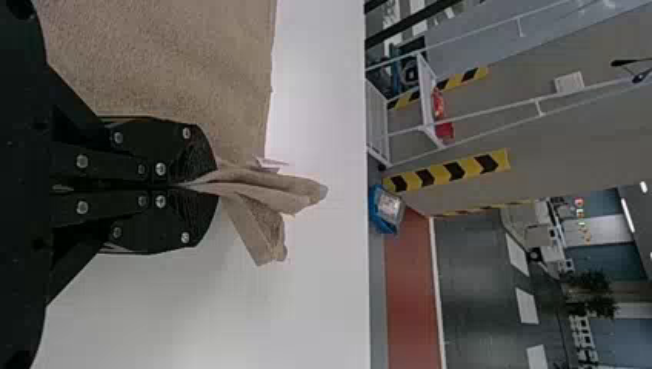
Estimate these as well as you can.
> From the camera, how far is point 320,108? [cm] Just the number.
41
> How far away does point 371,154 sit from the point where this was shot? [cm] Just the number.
214
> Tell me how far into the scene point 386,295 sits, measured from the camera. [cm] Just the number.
212
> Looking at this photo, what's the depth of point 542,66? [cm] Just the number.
191
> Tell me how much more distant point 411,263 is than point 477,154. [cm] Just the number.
53
